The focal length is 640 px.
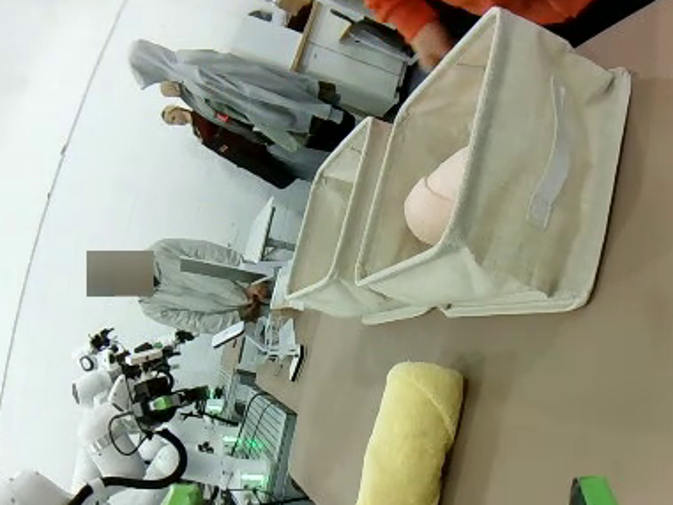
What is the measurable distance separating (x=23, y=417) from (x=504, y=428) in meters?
4.587

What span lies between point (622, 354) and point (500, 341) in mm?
180

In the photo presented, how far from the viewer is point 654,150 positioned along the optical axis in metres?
0.441

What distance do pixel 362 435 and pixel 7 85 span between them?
491.0 centimetres

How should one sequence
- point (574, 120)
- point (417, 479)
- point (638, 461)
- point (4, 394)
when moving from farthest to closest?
point (4, 394)
point (417, 479)
point (574, 120)
point (638, 461)

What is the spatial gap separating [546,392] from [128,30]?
528.2 centimetres

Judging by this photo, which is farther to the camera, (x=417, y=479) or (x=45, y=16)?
(x=45, y=16)

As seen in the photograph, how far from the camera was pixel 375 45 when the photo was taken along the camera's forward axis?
14.439 feet

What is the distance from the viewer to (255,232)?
4.577 meters

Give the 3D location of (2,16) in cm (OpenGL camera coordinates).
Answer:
(-283.0, 204.6, -470.1)

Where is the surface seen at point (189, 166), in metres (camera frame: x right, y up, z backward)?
(-1.155, 0.685, -4.961)

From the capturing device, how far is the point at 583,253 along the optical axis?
47.0 centimetres

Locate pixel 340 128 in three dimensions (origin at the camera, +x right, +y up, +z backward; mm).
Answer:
(10, 541, -2759)

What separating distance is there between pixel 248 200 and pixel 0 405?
2.467 metres

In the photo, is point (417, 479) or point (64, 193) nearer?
point (417, 479)

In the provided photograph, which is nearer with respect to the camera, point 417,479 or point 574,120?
point 574,120

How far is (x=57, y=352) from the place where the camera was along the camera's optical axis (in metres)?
4.415

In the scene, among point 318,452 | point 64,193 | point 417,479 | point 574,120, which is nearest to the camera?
point 574,120

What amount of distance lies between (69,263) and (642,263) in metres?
4.700

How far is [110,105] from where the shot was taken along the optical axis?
486.2 centimetres

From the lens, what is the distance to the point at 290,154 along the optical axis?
4.564m

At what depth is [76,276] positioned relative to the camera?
4558 millimetres

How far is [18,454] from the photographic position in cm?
420.4
